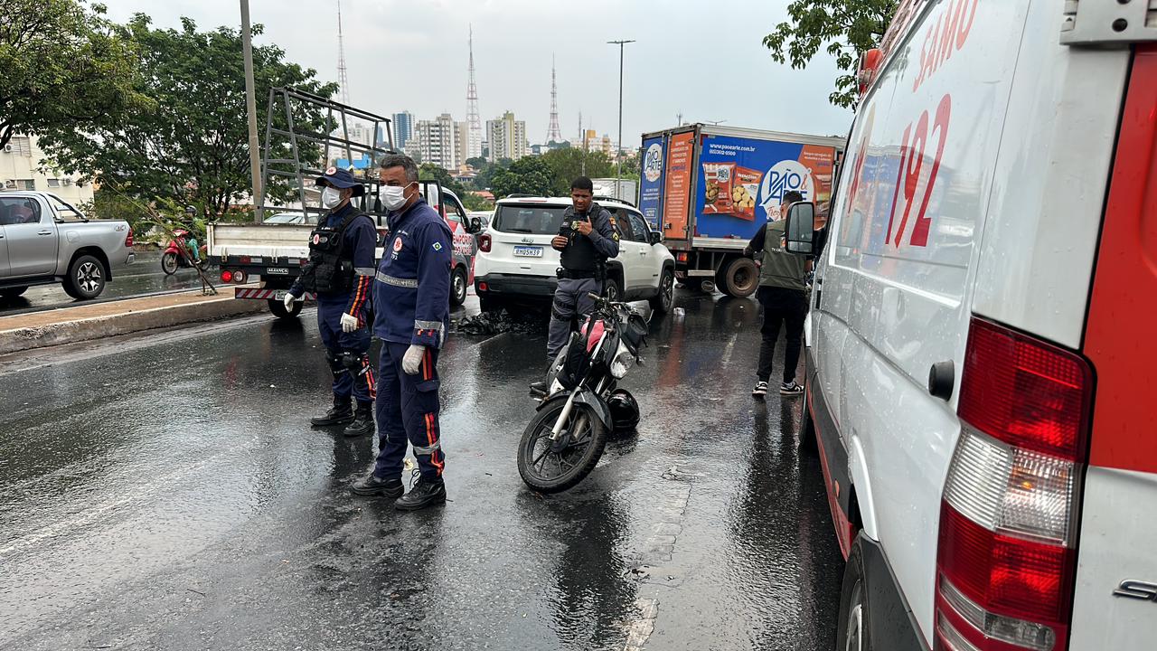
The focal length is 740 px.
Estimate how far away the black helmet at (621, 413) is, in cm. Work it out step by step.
Endpoints: (621, 388), (621, 432)
Actual size: about 34.1 cm
Size in pixels = 432 - 388 = 44 px
Depth = focal length * actual size / size in pixels = 740 * 34.1 / 44 = 573.5 cm
